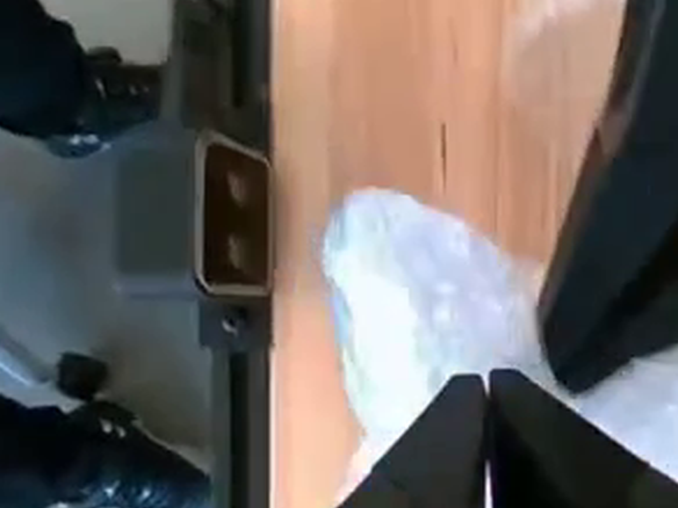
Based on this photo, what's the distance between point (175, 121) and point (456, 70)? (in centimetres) approx. 8.8 centimetres
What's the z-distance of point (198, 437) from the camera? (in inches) approx. 38.4 inches
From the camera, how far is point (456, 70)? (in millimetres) approx. 233 millimetres
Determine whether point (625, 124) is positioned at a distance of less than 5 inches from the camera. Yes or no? yes
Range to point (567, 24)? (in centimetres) approx. 22.4 centimetres
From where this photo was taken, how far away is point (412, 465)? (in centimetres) approx. 7.2 centimetres
